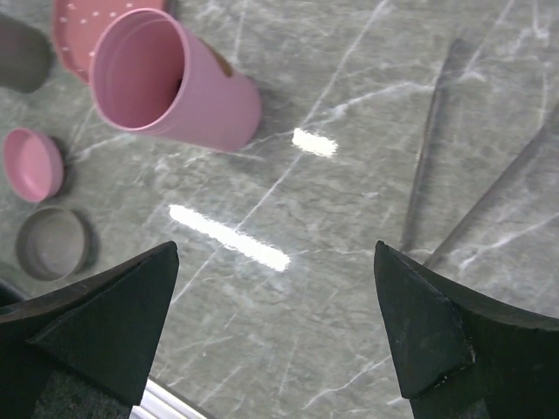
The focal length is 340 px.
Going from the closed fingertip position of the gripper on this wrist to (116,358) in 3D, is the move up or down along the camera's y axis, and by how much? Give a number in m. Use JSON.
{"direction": "down", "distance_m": 0.025}

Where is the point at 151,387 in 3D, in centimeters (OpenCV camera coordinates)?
(-19.4, 26.0, 49.2)

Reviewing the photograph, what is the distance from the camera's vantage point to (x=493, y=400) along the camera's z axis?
0.07m

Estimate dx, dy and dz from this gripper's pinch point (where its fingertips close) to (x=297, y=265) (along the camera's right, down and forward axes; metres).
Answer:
(0.019, 0.052, 0.270)

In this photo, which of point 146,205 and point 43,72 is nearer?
point 146,205

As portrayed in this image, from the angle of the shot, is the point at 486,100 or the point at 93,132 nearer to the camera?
the point at 486,100

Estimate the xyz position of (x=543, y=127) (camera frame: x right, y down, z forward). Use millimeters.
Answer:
(255, -80, 336)

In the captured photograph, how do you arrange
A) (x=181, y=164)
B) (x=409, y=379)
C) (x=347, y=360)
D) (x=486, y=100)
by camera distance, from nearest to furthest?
(x=409, y=379)
(x=486, y=100)
(x=347, y=360)
(x=181, y=164)

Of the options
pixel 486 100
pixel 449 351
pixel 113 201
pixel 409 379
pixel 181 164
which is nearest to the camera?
pixel 449 351

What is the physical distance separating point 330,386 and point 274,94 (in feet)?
1.18

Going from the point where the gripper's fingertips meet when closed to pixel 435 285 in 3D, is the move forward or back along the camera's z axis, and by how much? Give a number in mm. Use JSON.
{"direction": "back", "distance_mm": 54}

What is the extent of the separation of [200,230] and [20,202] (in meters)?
0.34

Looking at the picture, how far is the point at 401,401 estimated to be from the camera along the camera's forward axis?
15.24 inches

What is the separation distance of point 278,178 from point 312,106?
0.09 m

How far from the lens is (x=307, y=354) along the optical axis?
0.42 meters

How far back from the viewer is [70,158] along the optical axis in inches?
20.70

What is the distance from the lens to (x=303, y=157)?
0.41 m

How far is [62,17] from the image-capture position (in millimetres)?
502

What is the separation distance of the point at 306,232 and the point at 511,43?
0.29 metres

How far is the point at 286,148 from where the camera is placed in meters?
0.42

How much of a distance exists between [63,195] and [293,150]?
380 millimetres

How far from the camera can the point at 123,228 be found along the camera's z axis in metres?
0.50

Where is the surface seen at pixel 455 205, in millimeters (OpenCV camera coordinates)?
(180, -2, 363)

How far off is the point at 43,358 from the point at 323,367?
1.290ft

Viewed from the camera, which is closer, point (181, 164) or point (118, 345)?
point (118, 345)

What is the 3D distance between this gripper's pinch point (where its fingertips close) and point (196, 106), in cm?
20.3

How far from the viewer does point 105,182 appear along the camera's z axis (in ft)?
1.66
